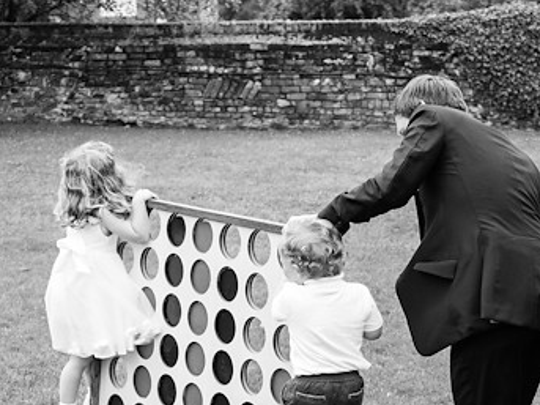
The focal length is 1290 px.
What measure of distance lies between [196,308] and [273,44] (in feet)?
49.4

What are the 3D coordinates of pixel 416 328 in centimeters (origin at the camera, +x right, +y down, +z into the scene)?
(54, 46, 473)

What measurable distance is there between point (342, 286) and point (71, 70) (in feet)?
53.8

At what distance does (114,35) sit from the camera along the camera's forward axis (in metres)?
20.7

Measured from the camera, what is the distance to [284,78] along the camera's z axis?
2034 centimetres

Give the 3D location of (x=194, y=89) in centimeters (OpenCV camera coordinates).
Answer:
(-118, -176, 2037)

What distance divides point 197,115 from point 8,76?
123 inches

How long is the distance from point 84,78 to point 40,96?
0.76 m

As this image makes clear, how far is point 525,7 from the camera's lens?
2121 centimetres

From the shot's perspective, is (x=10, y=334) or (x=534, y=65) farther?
(x=534, y=65)

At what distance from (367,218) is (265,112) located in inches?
611

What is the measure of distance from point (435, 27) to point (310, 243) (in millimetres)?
16628

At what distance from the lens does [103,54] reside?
20.7m

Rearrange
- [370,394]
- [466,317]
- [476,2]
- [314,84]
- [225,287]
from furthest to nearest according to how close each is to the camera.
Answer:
[476,2] → [314,84] → [370,394] → [225,287] → [466,317]

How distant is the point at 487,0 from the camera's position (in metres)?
25.3

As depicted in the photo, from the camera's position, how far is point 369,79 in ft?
67.5

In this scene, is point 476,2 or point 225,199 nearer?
point 225,199

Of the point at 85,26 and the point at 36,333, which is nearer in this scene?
the point at 36,333

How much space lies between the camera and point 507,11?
2109 cm

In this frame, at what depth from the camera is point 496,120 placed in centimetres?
2089

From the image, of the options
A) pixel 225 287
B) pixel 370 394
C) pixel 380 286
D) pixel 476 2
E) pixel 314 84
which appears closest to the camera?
pixel 225 287

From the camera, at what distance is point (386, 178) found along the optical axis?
4.71 m

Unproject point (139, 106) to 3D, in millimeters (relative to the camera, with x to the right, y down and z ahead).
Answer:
(-2051, -1499, 20488)
